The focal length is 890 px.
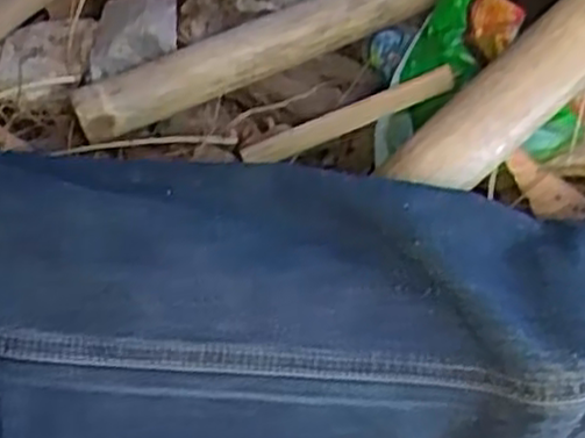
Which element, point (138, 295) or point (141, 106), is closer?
point (138, 295)

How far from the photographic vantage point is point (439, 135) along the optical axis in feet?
1.636

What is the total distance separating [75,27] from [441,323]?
38.8 cm

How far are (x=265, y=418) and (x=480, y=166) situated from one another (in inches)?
7.64

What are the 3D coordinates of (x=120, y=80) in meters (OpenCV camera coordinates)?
(-0.113, -0.091, 0.578)

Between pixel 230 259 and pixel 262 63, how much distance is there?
0.814 feet

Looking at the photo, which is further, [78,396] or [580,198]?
[580,198]

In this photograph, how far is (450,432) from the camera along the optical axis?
0.413m

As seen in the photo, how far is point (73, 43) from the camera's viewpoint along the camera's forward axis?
0.643 metres

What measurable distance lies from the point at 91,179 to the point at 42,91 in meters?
0.187

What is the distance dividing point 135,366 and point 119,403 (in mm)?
17

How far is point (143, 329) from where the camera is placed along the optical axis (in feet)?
1.228

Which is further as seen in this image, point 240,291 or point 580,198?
point 580,198

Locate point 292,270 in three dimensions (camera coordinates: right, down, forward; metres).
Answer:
(0.000, 0.023, 0.401)

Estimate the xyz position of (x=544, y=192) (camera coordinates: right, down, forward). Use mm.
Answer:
(153, -17, 550)

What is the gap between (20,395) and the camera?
36.8 centimetres

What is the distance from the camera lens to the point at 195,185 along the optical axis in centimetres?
45.7

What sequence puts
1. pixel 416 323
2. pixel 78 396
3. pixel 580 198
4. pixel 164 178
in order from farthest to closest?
pixel 580 198 → pixel 164 178 → pixel 416 323 → pixel 78 396

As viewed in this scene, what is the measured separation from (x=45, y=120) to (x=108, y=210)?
0.692 feet

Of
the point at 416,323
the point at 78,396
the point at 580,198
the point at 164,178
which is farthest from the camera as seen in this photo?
the point at 580,198

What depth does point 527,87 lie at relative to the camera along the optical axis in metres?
0.491

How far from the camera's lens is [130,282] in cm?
37.6

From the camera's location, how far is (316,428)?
0.400 m
